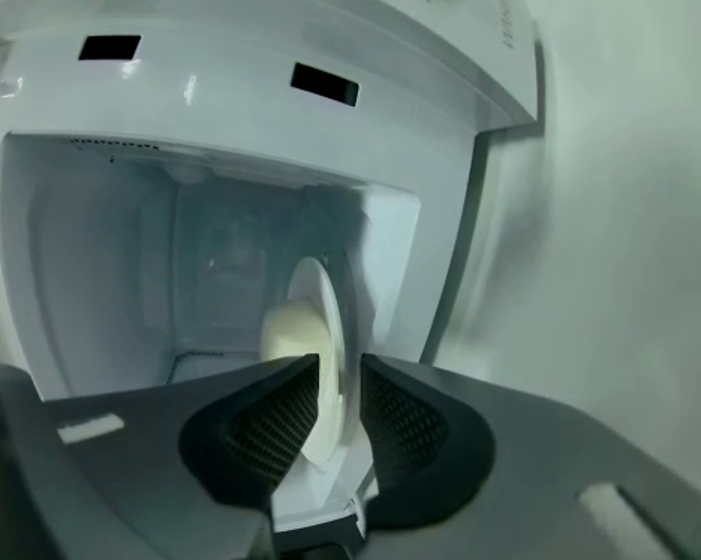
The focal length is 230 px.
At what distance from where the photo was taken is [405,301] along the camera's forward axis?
0.366ft

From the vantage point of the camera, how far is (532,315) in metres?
0.093

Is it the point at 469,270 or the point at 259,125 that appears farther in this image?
the point at 469,270

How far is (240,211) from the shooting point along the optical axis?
0.976 ft

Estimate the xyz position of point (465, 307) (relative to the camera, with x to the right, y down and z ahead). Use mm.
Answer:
(68, 18, 128)

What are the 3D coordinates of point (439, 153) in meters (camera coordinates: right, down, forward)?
(0.041, -0.056, 0.089)

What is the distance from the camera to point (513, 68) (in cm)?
5.2

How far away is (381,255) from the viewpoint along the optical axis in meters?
0.122

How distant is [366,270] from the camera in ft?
0.446

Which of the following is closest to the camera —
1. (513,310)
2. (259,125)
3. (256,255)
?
(259,125)

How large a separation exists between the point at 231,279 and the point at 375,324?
0.290m

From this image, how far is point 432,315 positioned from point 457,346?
31 mm

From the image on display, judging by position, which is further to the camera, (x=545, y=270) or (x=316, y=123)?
(x=545, y=270)

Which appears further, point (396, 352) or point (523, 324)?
point (396, 352)

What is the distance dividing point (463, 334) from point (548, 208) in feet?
0.269

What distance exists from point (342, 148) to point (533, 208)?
0.315ft

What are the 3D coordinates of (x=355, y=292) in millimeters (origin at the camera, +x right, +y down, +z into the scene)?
(3, 8, 145)

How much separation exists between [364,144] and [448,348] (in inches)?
4.95

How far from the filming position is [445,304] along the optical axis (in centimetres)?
14.1

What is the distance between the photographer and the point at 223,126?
0.177ft

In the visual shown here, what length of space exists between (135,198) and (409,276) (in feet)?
0.969

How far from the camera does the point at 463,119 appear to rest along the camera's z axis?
8.2 centimetres

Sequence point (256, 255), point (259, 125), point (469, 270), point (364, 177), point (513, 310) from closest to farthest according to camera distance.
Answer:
point (259, 125), point (364, 177), point (513, 310), point (469, 270), point (256, 255)
